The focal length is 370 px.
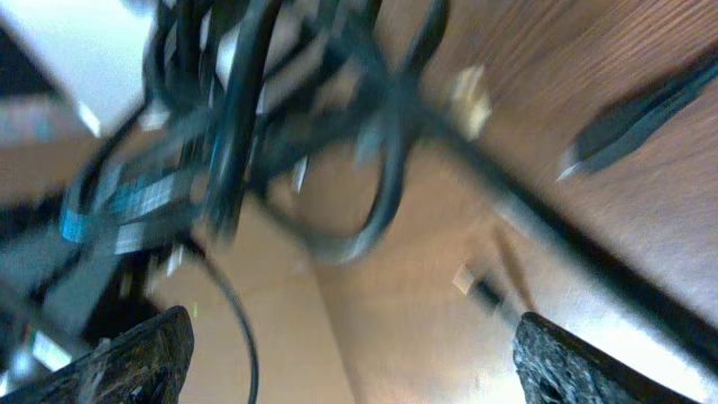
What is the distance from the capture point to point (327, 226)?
2.137 feet

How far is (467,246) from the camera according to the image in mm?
274

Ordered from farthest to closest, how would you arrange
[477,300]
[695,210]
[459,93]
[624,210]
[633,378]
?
1. [477,300]
2. [459,93]
3. [624,210]
4. [695,210]
5. [633,378]

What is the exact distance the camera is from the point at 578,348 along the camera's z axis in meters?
0.072

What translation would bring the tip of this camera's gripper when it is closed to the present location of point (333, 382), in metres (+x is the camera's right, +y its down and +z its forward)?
(-0.046, 0.348, 0.669)

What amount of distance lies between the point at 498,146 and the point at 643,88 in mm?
84

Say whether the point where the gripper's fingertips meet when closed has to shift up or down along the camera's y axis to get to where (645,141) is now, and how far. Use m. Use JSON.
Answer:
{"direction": "up", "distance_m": 0.058}

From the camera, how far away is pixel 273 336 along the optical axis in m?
0.749

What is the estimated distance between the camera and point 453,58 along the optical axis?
0.780 ft

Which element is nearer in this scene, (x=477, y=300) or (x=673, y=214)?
(x=673, y=214)

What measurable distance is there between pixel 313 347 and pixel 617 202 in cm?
71.3

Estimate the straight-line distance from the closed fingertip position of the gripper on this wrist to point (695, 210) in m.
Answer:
0.136

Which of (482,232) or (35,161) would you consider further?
(35,161)

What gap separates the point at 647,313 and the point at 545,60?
12.5 centimetres

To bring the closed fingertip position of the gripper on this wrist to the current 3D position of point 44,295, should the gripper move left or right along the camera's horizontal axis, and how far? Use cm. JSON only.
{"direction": "left", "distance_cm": 14.4}

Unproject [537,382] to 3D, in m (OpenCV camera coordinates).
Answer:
(0.042, 0.042, 0.084)

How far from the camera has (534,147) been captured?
195 millimetres

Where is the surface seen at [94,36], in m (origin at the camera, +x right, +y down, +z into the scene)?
(-0.420, -0.264, 0.580)

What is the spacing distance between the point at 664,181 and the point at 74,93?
86.7 centimetres

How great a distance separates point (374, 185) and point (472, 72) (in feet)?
0.659

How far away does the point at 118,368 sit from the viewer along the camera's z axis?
6.7 cm

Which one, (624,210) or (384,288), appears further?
(384,288)

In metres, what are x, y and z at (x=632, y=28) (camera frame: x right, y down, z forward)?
(0.107, -0.066, 0.139)

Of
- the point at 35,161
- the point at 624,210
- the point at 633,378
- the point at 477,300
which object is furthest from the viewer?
the point at 35,161

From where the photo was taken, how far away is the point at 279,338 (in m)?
0.751

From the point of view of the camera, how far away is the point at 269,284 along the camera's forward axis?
0.777m

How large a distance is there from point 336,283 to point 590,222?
1.828ft
